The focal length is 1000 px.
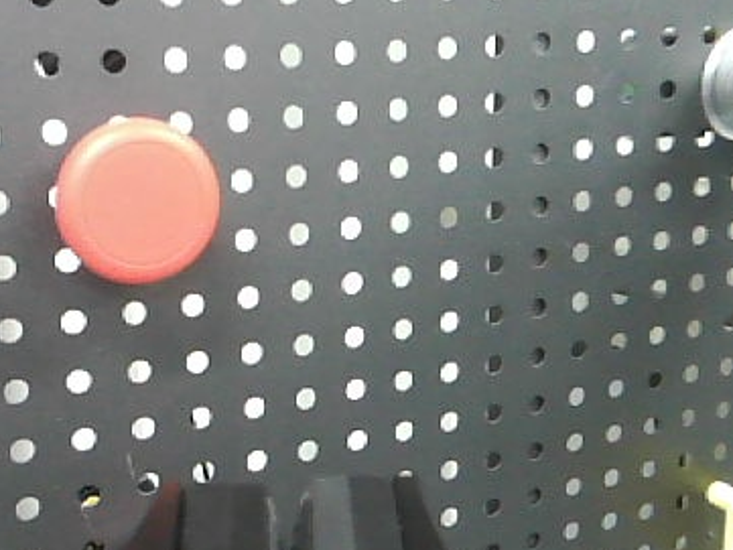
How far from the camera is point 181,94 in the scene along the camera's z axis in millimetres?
253

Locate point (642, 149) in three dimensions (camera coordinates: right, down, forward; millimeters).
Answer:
(87, -40, 326)

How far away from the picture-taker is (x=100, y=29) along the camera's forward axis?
0.241 m

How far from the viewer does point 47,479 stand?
255mm

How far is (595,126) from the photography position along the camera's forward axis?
316 mm

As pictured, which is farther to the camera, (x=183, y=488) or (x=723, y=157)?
(x=723, y=157)

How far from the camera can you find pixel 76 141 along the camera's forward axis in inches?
9.57

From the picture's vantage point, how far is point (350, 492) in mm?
106

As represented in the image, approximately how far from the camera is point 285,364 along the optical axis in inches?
11.06

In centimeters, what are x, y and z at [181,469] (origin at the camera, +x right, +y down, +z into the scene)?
(-5.1, 5.4, 27.2)

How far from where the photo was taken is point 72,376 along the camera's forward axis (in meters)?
0.255

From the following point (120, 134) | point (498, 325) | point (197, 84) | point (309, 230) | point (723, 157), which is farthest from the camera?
point (723, 157)

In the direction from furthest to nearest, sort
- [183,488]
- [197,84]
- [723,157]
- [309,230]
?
1. [723,157]
2. [309,230]
3. [197,84]
4. [183,488]

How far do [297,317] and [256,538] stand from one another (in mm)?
182

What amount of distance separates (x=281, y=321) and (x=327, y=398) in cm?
2.9

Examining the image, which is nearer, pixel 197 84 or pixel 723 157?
pixel 197 84

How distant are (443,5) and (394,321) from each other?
91 millimetres

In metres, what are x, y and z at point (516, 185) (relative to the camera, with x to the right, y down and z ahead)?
(0.045, -0.027, 0.305)

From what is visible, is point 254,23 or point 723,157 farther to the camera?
point 723,157

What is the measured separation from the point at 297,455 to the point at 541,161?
11.5cm

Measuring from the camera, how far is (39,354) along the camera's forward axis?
0.815 feet

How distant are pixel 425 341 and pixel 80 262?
4.18 inches

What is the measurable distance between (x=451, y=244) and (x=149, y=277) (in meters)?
0.097
